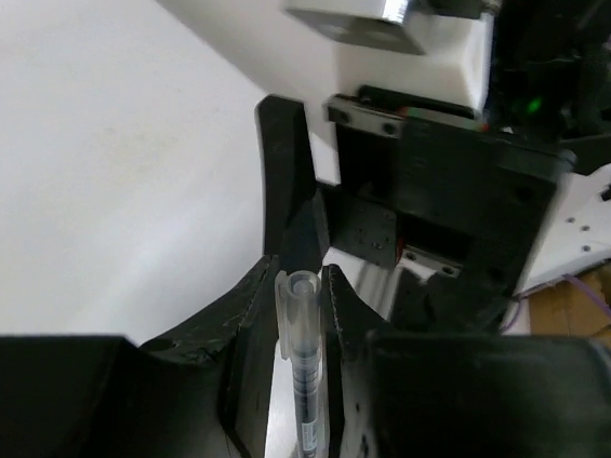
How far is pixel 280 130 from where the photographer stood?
0.177m

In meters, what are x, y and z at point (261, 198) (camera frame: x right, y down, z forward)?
(-0.065, -0.046, 0.633)

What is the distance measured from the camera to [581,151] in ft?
0.724

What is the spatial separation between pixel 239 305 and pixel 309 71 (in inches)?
28.90

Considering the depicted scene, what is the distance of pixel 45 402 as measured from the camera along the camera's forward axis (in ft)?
0.104

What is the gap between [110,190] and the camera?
50.7 cm

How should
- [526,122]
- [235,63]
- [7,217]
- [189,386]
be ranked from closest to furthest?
[189,386], [526,122], [7,217], [235,63]

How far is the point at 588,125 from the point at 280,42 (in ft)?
2.090

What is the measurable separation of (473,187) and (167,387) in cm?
13.6

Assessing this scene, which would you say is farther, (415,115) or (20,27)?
(20,27)

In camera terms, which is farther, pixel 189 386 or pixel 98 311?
pixel 98 311

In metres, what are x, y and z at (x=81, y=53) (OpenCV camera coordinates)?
(-0.308, -0.242, 0.584)

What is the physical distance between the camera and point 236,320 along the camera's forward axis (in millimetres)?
91

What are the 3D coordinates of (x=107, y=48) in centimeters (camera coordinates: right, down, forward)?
(-28.7, -26.3, 61.4)

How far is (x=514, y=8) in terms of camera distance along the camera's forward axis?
0.566 feet

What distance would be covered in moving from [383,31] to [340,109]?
0.164 ft

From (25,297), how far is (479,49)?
0.434 m

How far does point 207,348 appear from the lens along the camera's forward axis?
72 millimetres

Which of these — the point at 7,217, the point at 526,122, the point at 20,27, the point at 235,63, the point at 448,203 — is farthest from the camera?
the point at 235,63

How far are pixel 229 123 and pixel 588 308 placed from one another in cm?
70.3

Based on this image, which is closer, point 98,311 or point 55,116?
point 98,311

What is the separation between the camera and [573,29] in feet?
0.575

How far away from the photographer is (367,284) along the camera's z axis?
2.168 feet
